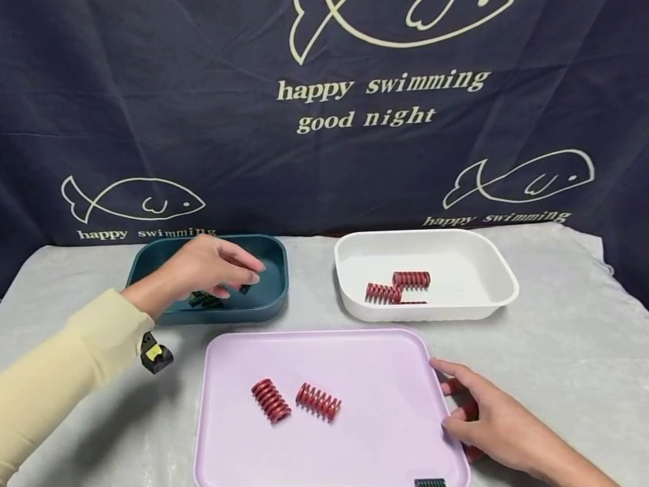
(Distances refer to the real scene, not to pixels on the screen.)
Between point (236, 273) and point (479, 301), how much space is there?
376 mm

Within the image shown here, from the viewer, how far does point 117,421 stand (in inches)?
16.70

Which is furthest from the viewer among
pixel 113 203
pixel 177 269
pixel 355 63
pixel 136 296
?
pixel 113 203

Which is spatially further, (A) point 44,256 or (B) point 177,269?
(A) point 44,256

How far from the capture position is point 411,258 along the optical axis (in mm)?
621

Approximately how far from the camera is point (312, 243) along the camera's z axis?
67.4cm

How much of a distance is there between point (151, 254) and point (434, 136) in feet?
1.518

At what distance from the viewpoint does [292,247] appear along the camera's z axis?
67.1 centimetres

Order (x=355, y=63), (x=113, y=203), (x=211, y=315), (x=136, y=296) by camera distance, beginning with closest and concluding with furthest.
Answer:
(x=136, y=296)
(x=355, y=63)
(x=211, y=315)
(x=113, y=203)

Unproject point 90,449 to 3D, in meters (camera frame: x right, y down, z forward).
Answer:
(-0.280, 0.278, 0.394)

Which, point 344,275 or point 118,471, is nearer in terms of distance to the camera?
point 118,471

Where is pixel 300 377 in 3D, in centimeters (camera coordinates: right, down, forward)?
(-3.2, 19.9, 48.8)

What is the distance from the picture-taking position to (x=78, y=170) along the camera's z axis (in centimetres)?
51.2

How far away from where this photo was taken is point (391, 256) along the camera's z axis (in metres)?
0.623

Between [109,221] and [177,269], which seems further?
[109,221]

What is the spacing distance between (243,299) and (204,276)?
0.206m

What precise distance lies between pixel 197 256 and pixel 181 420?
9.42 inches

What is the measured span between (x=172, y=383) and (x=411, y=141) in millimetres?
503

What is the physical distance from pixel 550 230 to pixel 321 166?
1.492ft

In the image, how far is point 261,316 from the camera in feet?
1.739

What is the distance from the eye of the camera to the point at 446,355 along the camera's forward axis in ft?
1.771

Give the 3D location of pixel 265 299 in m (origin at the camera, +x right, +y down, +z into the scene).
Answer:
(-0.096, 0.102, 0.590)

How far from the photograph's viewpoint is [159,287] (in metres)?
0.349
